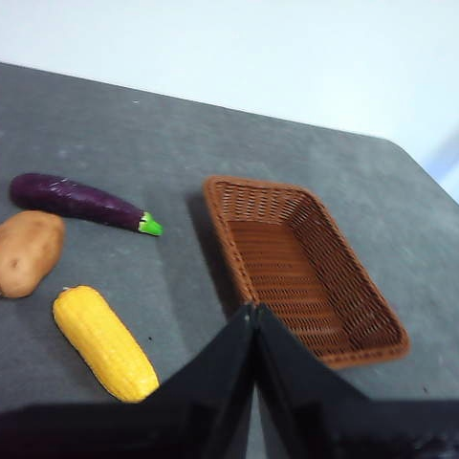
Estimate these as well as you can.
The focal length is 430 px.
Prompt: Tapping the eggplant on its left edge sends it which way, away from the centre or toward the centre of the image?
Response: toward the centre

Prompt: After giving the photo a quarter turn to the right, is the gripper below or above the eggplant?
Response: below

Prompt: A crop window starts centred on the image; to move it farther from the potato, should it slide right or left?
Response: right

